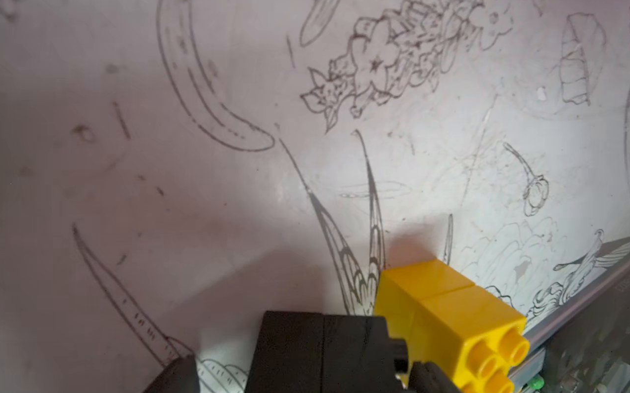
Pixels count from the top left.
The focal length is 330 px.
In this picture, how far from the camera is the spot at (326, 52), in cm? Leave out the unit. 9.1
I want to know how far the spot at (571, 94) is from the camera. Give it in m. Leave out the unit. 0.156
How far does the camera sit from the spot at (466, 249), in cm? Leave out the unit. 15.4
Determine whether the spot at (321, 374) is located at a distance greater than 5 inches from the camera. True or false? False
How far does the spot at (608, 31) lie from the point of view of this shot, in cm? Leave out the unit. 15.4
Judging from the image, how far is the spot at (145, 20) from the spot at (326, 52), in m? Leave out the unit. 0.045
